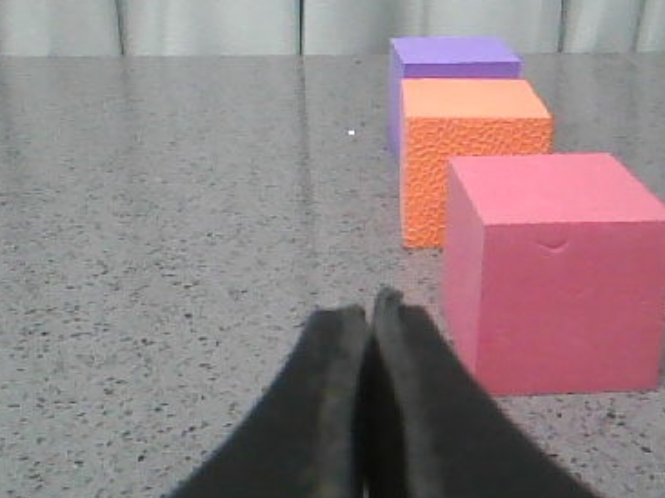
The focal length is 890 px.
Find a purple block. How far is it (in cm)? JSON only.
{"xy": [415, 55], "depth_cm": 47.3}
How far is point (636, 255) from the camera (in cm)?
27.1
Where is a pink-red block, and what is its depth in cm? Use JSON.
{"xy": [560, 244], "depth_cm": 26.8}
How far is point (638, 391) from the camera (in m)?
0.29
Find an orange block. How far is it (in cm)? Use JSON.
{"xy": [456, 117], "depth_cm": 36.7}
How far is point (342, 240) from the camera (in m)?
0.39
